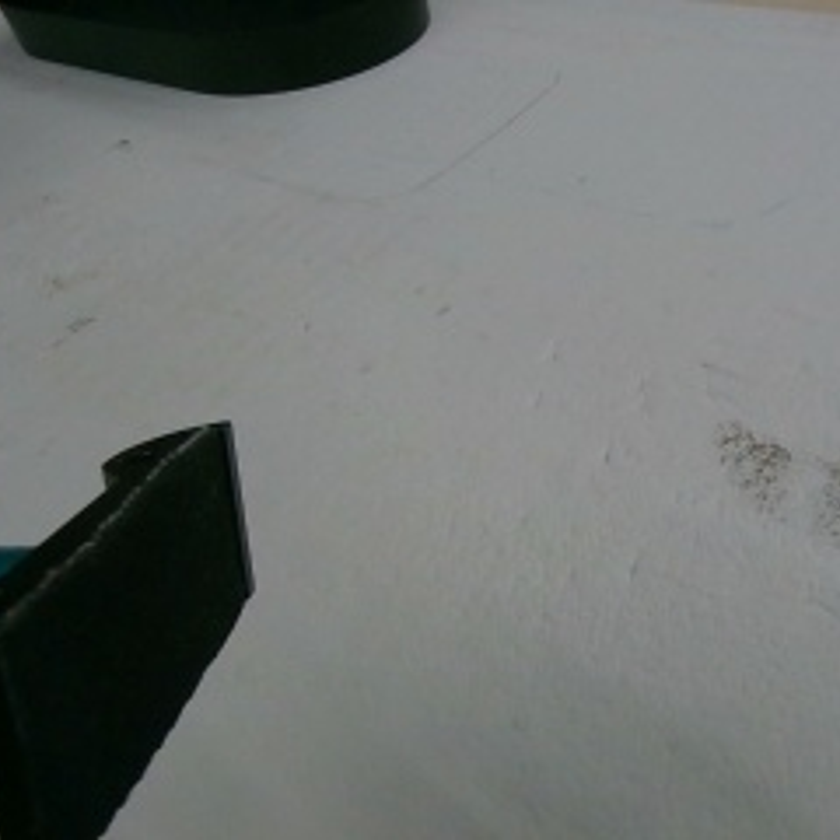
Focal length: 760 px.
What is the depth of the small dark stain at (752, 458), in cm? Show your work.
Physical span ~ 2.3 cm
Edges: (721, 427), (782, 488)
Span in the image = sqrt((782 - 721)**2 + (488 - 427)**2) = 86 px
Depth = focal length * physical span / span in the image = 760 * 2.3 / 86 = 20.3 cm
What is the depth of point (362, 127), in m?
0.34
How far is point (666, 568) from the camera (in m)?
0.17
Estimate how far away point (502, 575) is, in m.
0.17
